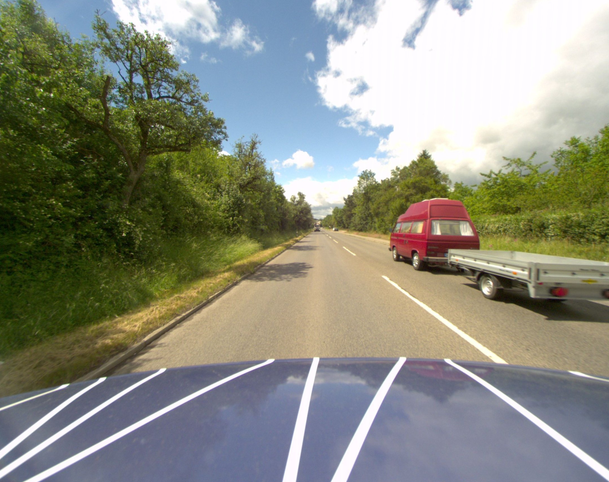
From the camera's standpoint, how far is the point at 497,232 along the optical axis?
680 cm

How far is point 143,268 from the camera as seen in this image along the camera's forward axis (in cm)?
928

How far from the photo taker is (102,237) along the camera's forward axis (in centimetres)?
791

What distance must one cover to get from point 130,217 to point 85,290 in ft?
8.25

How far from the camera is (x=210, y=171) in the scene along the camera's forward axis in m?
21.1

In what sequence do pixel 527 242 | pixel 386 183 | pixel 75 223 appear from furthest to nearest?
pixel 386 183 > pixel 527 242 > pixel 75 223

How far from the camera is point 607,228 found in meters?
9.89

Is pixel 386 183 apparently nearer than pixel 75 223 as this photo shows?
No

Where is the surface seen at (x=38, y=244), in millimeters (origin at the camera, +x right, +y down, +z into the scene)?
(-5998, 70, 6113)

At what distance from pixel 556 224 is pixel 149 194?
737 inches

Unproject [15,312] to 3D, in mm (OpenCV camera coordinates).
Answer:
(-5261, 1288, 5027)

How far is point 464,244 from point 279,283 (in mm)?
5318

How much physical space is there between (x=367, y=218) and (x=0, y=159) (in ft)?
176

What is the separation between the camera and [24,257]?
5.97 metres

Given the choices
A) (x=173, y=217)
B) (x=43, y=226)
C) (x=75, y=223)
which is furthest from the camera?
(x=173, y=217)

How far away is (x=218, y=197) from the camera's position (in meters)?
19.5

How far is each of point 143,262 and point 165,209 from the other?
4011 millimetres

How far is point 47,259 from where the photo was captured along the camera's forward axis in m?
6.53

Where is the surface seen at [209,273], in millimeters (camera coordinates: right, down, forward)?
(-3589, 1197, 10008)

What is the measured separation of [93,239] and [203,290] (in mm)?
4029

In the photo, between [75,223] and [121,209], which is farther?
[121,209]

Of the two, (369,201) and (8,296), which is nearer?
(8,296)

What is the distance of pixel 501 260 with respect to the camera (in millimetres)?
5793
